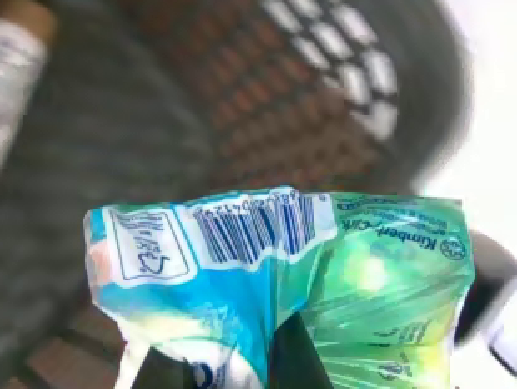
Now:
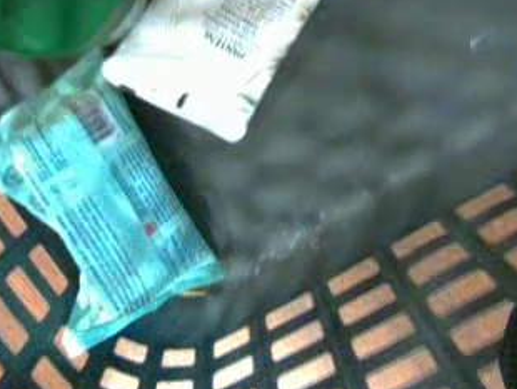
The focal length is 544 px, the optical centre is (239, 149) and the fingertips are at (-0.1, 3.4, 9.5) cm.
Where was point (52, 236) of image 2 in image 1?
out of view
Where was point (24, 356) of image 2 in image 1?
out of view
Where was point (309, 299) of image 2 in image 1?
[17, 380]
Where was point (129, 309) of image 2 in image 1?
out of view
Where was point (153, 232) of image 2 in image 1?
out of view
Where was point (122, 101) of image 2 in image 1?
out of view
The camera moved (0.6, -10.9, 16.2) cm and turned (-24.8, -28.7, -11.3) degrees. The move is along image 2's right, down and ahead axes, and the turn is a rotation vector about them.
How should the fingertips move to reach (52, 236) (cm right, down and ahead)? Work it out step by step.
In image 1: out of view, so can't triangulate
Depth by eye ≈ 27.8 cm
Right of the camera = (x - centre x) × depth / focal length = (52 - 239) × 27.8 / 544 = -9.6 cm
Down from the camera = (y - centre y) × depth / focal length = (236 - 149) × 27.8 / 544 = 4.4 cm
Offset = (right, down, depth) - fingertips = (-9.6, 4.4, 27.8) - (-0.1, 3.4, 9.5) = (-9.5, 1.0, 18.3) cm
If I closed now, would that point be between the fingertips? no
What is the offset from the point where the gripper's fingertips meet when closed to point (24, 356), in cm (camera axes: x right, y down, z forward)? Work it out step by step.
In image 1: out of view, so can't triangulate
Depth by eye ≈ 22.4 cm
Right of the camera = (x - centre x) × depth / focal length = (24 - 239) × 22.4 / 544 = -8.9 cm
Down from the camera = (y - centre y) × depth / focal length = (356 - 149) × 22.4 / 544 = 8.5 cm
Offset = (right, down, depth) - fingertips = (-8.9, 8.5, 22.4) - (-0.1, 3.4, 9.5) = (-8.8, 5.1, 12.9) cm
If I closed now, would that point be between the fingertips? no
